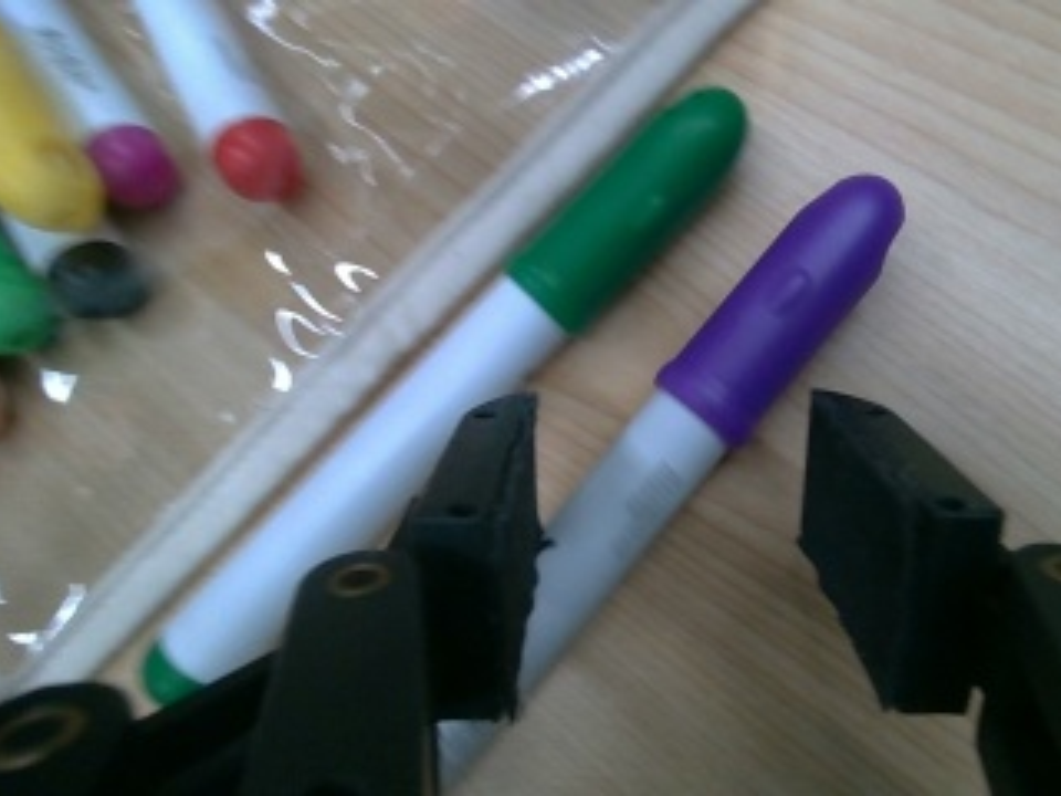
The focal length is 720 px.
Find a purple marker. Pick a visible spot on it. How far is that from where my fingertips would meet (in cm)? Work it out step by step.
Where the fingertips would meet: pixel (669, 439), depth ≈ 11.2 cm
Purple marker: pixel (810, 276), depth ≈ 10.9 cm
Forward = object depth − fingertip depth = 10.9 − 11.2 = -0.3 cm
Right of the fingertips ≈ 2.1 cm
Down from the fingertips ≈ -2.5 cm
Total distance = √(forward² + right² + down²) = √((-0.3)² + 2.1² + (-2.5)²) = 3.3 cm
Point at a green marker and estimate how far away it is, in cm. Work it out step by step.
Location: (611, 230)
Edges: (154, 695), (737, 101)
Size in the image = √((737 − 154)² + (695 − 101)²) = 832 px
Real size ≈ 13.4 cm
Depth = focal length × real size ÷ size in the image = 720 × 13.4 ÷ 832 = 11.6 cm
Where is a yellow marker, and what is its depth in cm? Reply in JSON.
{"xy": [31, 170], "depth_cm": 12.1}
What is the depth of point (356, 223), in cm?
13.8
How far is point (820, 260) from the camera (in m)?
0.109
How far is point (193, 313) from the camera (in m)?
0.139
